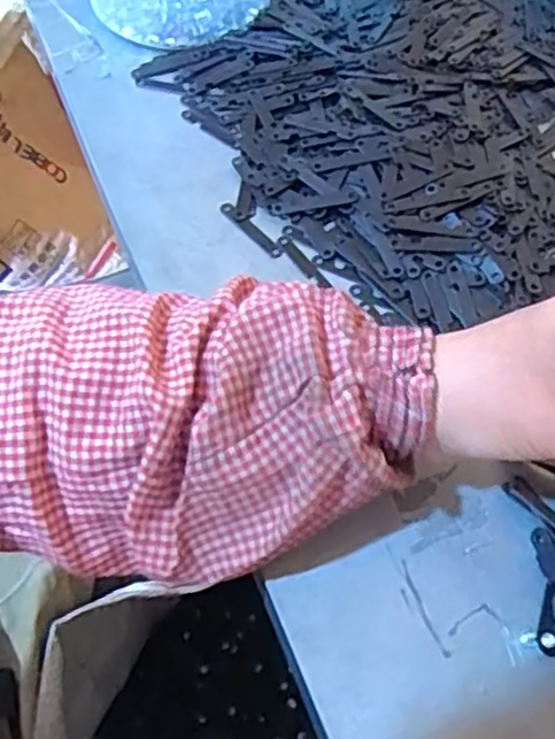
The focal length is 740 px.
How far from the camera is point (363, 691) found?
1.069 feet

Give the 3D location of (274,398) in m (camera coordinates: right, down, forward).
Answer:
(-0.001, 0.010, 0.309)

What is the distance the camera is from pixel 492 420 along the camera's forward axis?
0.956 ft

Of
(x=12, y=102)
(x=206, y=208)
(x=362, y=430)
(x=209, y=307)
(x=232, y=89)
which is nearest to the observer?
(x=362, y=430)

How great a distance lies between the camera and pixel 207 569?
328 mm

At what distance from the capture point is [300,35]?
516 mm

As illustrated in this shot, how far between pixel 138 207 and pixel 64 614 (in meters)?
0.289

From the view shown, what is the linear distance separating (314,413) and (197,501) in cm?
6.2

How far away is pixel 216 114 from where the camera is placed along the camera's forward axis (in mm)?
488

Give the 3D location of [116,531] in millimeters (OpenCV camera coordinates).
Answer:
(-71, 70, 345)

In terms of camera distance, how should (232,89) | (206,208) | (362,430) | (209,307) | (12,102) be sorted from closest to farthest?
(362,430) < (209,307) < (206,208) < (232,89) < (12,102)

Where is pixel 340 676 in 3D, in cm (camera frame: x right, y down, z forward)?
(2.7, 12.5, 32.8)

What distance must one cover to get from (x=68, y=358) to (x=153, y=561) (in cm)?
9.2

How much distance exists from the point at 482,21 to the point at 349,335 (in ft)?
1.160

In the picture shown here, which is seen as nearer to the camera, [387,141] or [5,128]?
[387,141]

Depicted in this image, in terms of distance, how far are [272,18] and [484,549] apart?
0.396 meters

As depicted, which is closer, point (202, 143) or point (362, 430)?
point (362, 430)

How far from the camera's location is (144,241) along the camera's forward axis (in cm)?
43.3

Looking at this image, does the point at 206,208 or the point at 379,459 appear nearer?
the point at 379,459

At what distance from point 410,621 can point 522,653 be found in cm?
4.8

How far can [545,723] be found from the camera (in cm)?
32.3

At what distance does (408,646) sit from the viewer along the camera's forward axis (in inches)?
13.19

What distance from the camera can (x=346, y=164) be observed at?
450 millimetres
